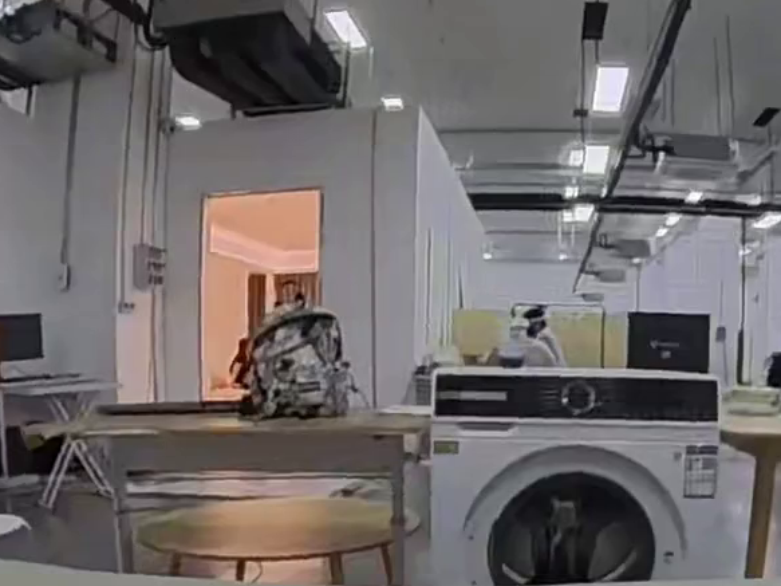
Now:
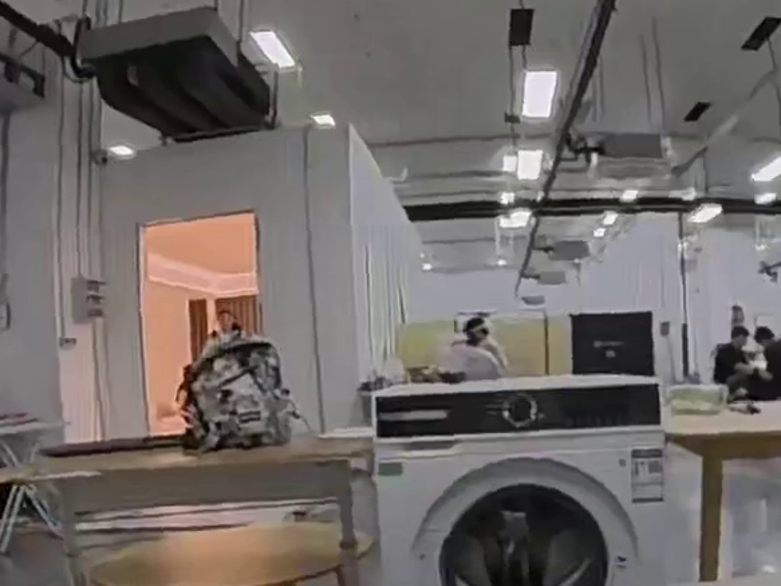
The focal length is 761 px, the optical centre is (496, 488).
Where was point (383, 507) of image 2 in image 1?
[436, 485]
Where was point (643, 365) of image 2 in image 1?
[700, 366]
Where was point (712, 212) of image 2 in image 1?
[775, 219]
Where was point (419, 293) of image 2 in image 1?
[479, 281]
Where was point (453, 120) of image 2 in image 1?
[522, 110]
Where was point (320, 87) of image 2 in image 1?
[391, 70]
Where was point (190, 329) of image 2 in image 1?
[248, 303]
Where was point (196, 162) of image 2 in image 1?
[264, 137]
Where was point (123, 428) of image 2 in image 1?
[177, 394]
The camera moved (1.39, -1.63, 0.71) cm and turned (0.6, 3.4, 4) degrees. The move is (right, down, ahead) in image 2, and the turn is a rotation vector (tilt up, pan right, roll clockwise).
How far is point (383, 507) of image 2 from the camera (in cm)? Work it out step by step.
In image 1: (436, 485)
Lens distortion: small
With the camera's turn undone = (436, 485) rotated by (-0.6, -3.4, -4) degrees = (391, 499)
Parallax in x = 391 - 383 = 8 px, too small to triangulate
Depth ~ 152.7 cm
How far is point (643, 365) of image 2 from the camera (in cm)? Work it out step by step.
In image 1: (700, 366)
Lens distortion: small
With the camera's turn undone = (700, 366) rotated by (-0.6, -3.4, -4) degrees = (643, 364)
Parallax in y = 364 - 365 = -1 px, too small to triangulate
Depth ~ 810.0 cm
